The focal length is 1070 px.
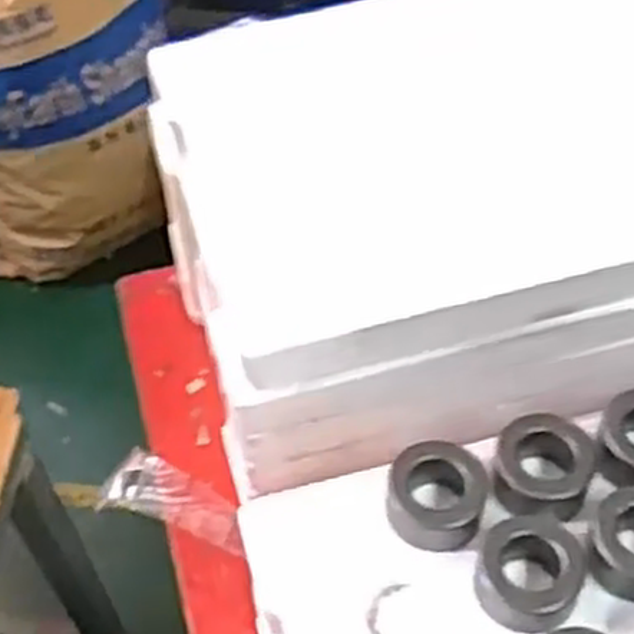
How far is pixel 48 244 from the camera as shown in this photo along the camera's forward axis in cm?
173.5

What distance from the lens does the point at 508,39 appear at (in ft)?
2.689

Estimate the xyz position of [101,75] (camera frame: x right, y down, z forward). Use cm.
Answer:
(-30.8, -34.1, 153.1)

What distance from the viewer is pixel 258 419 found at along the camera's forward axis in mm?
712

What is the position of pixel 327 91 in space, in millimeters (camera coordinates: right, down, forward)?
(7, -165, 803)

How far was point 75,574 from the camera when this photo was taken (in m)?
1.187

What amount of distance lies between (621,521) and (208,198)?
0.351 m

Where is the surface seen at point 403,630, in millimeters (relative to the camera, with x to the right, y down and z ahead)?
(52, 189, 636)

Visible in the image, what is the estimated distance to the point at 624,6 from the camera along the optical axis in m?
0.818

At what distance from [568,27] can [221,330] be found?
346 millimetres

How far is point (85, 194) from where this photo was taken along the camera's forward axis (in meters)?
1.627

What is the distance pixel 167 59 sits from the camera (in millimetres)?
798

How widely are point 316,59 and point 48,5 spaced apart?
744 mm

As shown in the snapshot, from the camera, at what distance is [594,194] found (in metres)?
0.709

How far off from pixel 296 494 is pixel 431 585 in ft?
0.354

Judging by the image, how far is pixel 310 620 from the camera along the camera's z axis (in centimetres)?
64.9

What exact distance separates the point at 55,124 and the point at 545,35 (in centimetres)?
90.6
